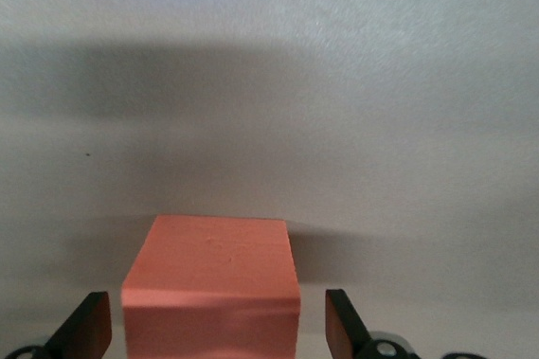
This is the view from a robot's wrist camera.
In camera terms, does the TCP go up or down to point at the orange block seen at (212,290)?
For the fingers to point right at the orange block seen at (212,290), the wrist-cam view says move up.

depth from camera for the orange block seen at (212,290)
The camera sees the orange block seen at (212,290) at a depth of 12.4 centimeters.

